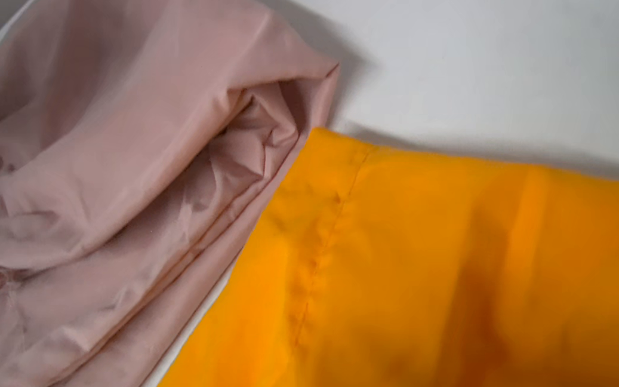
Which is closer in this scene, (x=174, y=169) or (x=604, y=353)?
(x=604, y=353)

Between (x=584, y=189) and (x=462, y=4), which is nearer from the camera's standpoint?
(x=584, y=189)

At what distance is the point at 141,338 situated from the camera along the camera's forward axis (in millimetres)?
224

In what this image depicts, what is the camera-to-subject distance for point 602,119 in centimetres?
17.2

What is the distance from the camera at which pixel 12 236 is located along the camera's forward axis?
0.262 metres

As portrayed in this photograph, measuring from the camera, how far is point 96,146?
0.835 feet

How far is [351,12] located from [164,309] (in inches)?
8.19

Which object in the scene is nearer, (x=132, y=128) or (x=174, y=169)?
(x=174, y=169)

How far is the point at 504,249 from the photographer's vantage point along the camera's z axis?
12.8 cm

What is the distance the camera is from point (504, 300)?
12.5cm

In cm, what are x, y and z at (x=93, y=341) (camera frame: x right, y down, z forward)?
(-10.4, 6.8, 21.6)

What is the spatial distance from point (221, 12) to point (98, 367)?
19.4 centimetres

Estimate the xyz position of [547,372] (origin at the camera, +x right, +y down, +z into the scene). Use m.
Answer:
(0.075, 0.052, 0.115)

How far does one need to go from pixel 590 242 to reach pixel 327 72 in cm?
15.1

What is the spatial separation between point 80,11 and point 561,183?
36.8 centimetres

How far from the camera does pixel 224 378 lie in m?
0.162

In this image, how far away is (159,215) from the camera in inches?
9.58

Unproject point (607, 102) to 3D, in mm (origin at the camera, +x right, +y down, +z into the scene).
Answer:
(143, -41, 174)

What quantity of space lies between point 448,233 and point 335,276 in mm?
42

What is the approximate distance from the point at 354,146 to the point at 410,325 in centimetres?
8.8

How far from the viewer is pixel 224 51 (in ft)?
0.753

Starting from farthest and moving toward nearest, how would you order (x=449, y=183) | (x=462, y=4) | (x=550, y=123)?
(x=462, y=4)
(x=550, y=123)
(x=449, y=183)

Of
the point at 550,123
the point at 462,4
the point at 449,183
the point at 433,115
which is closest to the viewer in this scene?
the point at 449,183
